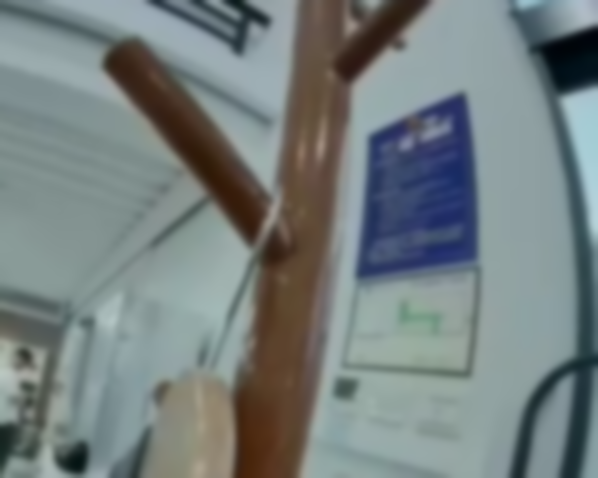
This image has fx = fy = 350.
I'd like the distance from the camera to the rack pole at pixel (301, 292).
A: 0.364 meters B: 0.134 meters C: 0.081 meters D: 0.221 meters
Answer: B
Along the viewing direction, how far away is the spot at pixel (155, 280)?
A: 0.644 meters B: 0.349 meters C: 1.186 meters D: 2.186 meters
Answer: D
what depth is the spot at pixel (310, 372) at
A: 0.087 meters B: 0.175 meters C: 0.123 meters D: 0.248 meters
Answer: C
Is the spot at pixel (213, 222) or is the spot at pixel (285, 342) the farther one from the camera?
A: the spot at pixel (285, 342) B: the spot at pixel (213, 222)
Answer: B
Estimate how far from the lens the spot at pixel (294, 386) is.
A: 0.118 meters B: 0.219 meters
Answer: A
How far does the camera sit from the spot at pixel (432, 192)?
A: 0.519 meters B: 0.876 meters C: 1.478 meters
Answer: B
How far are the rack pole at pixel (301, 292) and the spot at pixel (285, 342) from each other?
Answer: 0.020 meters.
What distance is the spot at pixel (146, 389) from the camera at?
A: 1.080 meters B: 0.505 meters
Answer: A
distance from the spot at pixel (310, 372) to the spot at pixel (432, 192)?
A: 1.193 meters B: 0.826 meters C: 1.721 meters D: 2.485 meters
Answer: B
